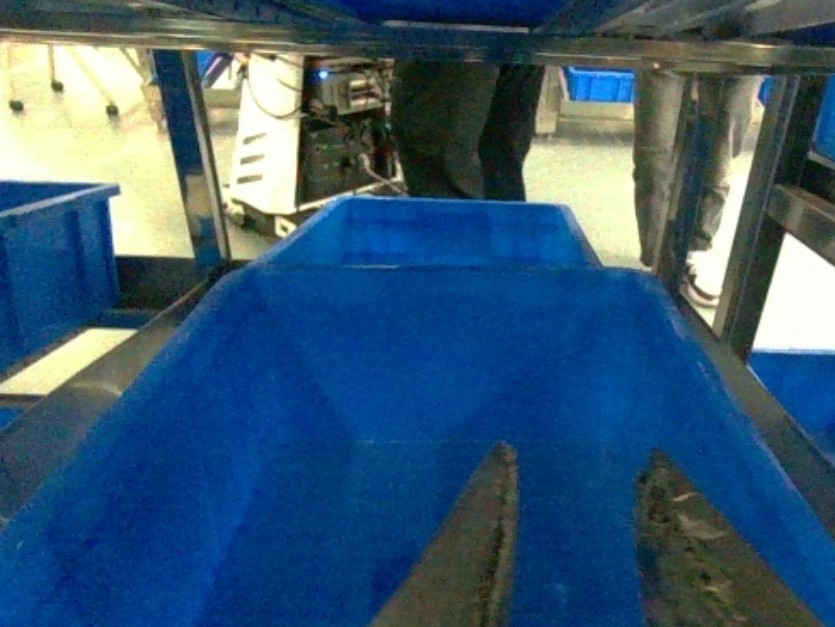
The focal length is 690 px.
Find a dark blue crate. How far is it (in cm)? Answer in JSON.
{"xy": [360, 229], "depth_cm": 97.6}
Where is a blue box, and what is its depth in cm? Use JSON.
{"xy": [29, 244], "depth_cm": 80.1}
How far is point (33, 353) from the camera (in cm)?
83.1
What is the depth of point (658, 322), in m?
0.486
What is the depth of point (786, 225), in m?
0.861
